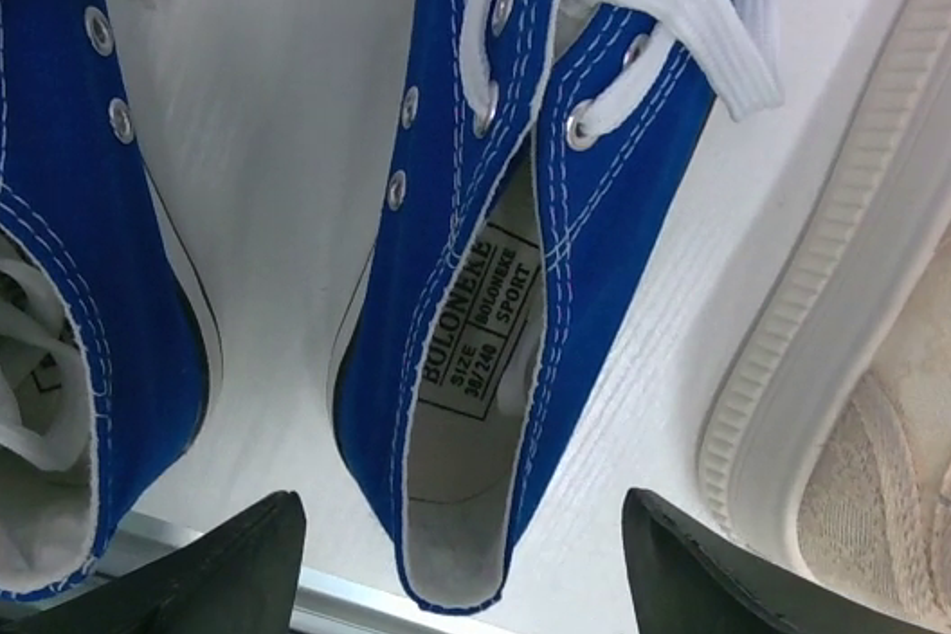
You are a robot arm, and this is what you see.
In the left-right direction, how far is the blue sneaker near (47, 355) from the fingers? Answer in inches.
left by 4.1
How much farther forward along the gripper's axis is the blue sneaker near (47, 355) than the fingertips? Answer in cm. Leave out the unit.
4.1
